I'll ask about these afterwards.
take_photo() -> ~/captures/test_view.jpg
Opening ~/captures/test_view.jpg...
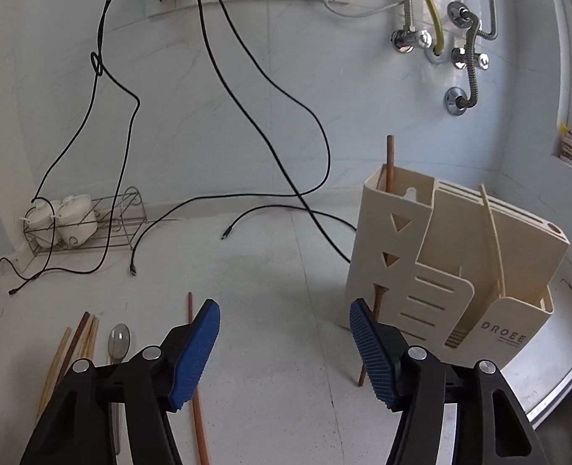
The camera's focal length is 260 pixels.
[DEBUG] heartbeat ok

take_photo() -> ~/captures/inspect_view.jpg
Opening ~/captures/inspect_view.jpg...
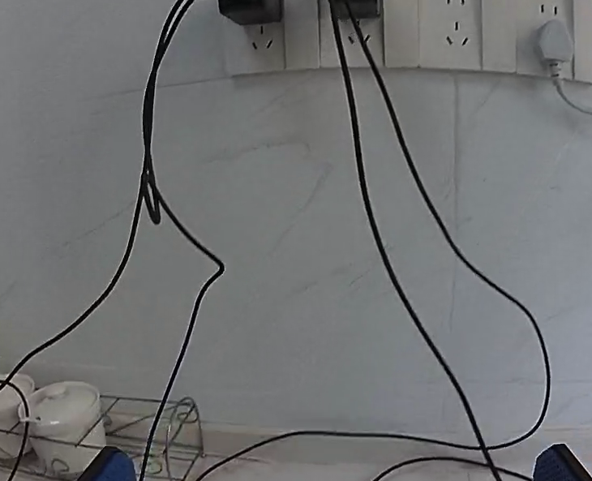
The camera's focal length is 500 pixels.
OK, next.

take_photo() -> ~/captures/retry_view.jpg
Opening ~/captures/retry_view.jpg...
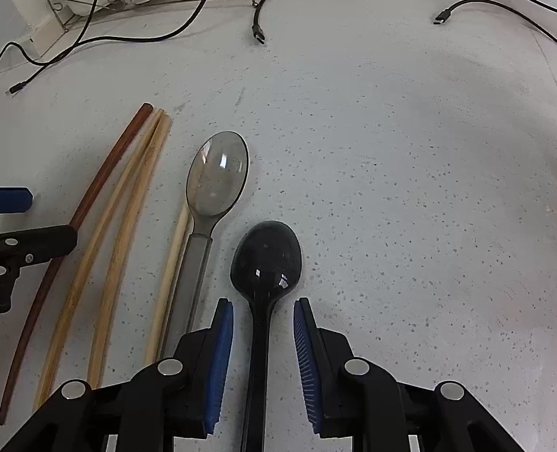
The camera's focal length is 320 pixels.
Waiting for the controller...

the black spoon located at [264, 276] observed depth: 5 inches
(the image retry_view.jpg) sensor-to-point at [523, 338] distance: 5 inches
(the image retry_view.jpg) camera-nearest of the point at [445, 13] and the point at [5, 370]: The point at [5, 370]
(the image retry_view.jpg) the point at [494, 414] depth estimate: 4 inches
